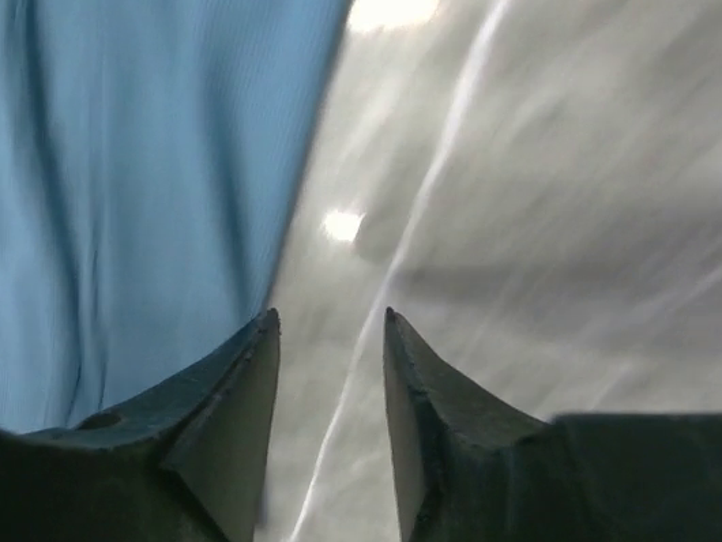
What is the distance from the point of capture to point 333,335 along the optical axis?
19.2cm

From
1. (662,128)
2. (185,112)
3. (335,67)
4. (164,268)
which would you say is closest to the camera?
(662,128)

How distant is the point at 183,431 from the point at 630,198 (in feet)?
0.417

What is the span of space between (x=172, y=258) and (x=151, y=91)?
6.1 cm

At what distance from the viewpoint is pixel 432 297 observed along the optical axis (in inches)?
6.84

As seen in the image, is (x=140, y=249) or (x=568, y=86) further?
(x=140, y=249)

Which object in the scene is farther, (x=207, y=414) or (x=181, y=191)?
(x=181, y=191)

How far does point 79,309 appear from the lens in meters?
0.229

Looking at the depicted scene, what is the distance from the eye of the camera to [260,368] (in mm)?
122

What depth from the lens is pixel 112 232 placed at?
20.7 centimetres

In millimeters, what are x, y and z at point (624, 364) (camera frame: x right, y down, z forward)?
(79, 28, 162)

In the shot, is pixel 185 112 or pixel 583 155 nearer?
pixel 583 155

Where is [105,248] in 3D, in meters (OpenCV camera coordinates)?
(-0.102, -0.009, 0.211)

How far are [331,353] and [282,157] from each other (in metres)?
0.072

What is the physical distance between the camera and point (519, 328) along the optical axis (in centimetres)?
16.8

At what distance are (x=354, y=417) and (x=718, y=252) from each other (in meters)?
0.129

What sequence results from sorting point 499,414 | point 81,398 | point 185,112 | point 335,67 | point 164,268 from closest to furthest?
point 499,414, point 335,67, point 185,112, point 164,268, point 81,398

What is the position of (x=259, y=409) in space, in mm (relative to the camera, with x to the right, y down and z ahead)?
(-23, 31, 121)

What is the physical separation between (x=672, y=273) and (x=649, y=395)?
0.040 meters

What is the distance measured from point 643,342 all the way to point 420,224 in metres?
0.074

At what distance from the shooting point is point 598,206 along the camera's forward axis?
147 millimetres

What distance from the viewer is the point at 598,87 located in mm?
136

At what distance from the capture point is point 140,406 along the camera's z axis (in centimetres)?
8.2
